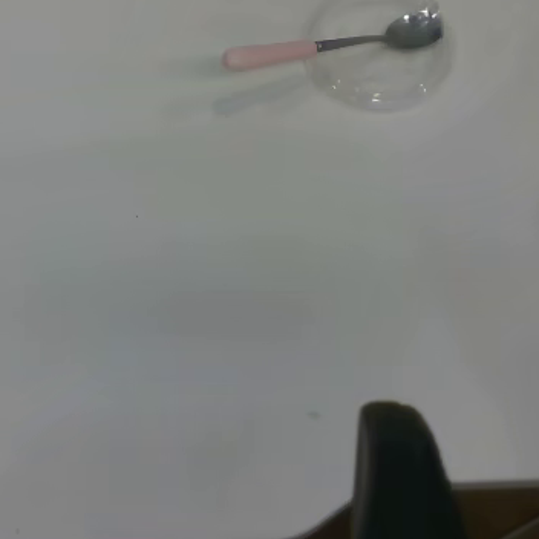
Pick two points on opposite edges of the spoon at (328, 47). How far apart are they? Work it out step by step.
Real size ≈ 13.2 cm
Edges: (227, 68), (441, 25)
Apparent size = √((441 − 227)² + (68 − 25)²) = 218 px
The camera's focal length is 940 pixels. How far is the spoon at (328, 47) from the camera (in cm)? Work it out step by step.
Distance from the camera = focal length × real size / apparent size = 940 × 13.2 / 218 = 56.9 cm
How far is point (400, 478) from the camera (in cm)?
10.1
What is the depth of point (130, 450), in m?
0.47
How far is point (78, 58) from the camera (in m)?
0.57
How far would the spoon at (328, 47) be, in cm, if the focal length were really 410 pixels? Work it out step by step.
Distance from the camera = focal length × real size / apparent size = 410 × 13.2 / 218 = 24.8 cm
